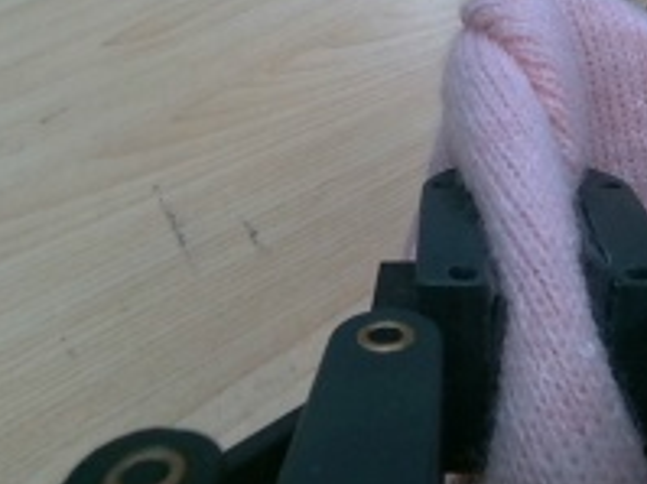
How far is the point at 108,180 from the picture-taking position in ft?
0.855

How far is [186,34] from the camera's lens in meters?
0.295

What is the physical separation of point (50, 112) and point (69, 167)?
3.1 centimetres

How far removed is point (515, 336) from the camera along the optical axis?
83 millimetres

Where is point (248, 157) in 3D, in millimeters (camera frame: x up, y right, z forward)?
(30, -26, 256)

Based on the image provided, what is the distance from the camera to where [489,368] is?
8.3 cm

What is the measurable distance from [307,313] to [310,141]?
0.222 ft

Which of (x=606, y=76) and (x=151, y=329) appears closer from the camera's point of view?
(x=606, y=76)

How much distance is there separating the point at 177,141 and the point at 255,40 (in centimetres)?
5.5

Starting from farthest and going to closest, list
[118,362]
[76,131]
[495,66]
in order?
[76,131] > [118,362] > [495,66]

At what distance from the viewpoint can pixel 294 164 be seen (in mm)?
252

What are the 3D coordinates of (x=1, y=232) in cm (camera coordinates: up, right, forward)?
(0.4, -10.5, 25.6)

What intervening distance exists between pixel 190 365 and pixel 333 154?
3.35 inches

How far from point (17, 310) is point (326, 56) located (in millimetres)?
138

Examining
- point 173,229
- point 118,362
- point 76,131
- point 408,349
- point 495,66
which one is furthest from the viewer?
point 76,131

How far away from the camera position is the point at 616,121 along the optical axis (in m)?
0.121

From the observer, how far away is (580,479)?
7.6 centimetres

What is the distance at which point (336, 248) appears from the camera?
0.231 metres

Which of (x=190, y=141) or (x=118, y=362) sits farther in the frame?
(x=190, y=141)

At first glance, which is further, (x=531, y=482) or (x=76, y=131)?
(x=76, y=131)

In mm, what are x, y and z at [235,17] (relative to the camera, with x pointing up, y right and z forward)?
(93, -36, 296)

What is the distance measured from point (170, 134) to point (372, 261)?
93 mm

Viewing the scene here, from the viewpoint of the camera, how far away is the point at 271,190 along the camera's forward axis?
248 mm
